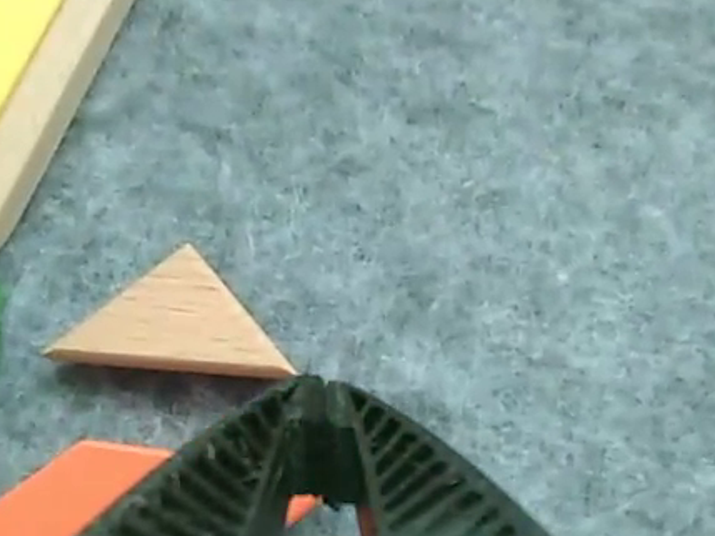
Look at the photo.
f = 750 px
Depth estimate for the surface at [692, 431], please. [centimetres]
14.7 cm
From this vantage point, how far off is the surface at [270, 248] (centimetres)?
15.6 cm
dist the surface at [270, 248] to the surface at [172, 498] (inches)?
2.7 in
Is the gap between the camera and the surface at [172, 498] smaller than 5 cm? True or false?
false
